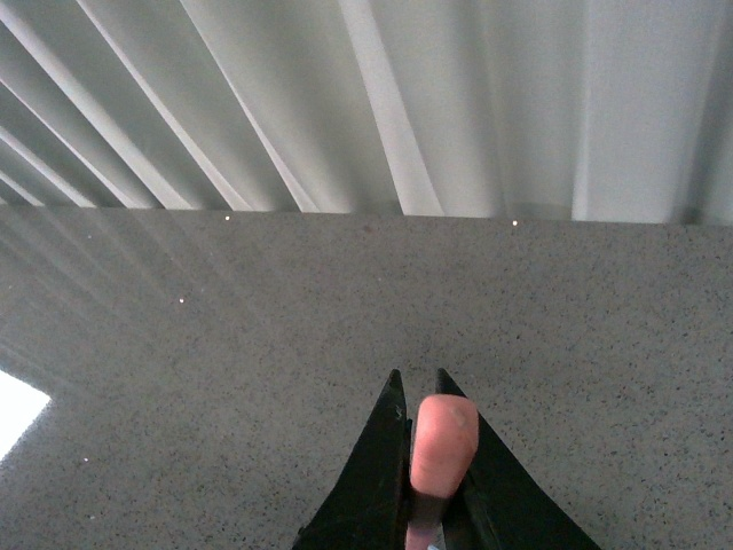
camera-to-chopstick at (441,438) distance (inches) = 2.6
farther target (the point at (78,117), the point at (628,284)) = point at (78,117)
depth margin the point at (363,209) over the point at (325,73) (inches) = 5.2
real distance the chopstick at (441,438) to the point at (628,284) (inches) = 15.5
additional distance the point at (269,354) beyond the point at (507,407) (inches) = 4.8
the point at (473,311) depth (from camera) (inches) = 17.0
